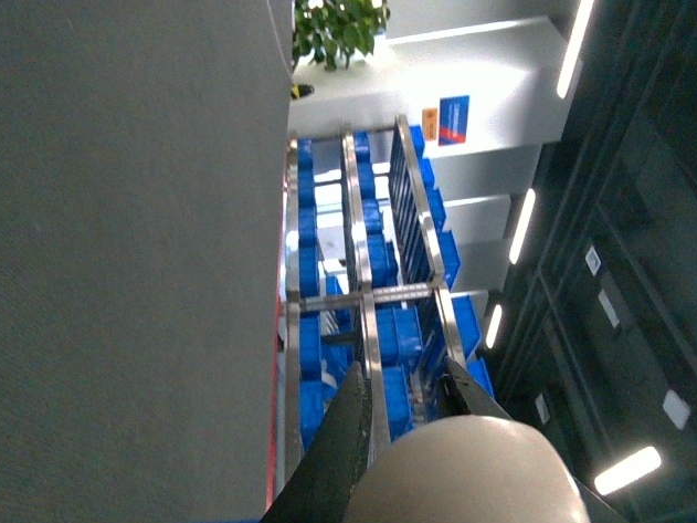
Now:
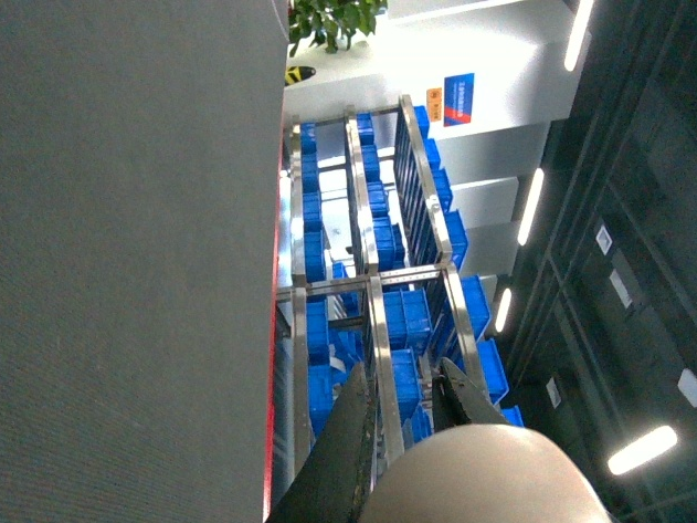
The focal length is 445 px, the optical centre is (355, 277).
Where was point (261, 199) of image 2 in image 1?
[265, 242]
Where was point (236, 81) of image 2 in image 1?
[246, 132]
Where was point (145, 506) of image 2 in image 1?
out of view
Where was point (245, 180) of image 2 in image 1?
[252, 227]
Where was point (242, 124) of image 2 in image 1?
[250, 173]
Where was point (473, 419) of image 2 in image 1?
on the gripper
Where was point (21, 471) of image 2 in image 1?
out of view
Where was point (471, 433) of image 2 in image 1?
on the gripper
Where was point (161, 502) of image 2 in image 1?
out of view
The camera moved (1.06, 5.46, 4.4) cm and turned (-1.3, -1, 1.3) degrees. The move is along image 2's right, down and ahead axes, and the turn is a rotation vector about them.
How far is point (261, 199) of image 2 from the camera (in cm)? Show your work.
In image 1: (265, 242)
Lens distortion: small
With the camera's turn undone = (265, 242) rotated by (1.3, 1, -1.3) degrees = (272, 234)
Shift in y = 234 - 199 = 35 px
Pixels from centre = 234 - 277 = -43 px
Depth = (focal length · move down - pixels from centre · move ahead) / shift = (445 · 5.46 - (-43) · 4.4) / 35 = (2429.7 - (-189.2)) / 35 = 2618.9 / 35 = 74.8 cm
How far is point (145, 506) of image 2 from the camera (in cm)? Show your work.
In image 1: out of view, so can't triangulate
Estimated depth ≈ 30.9 cm
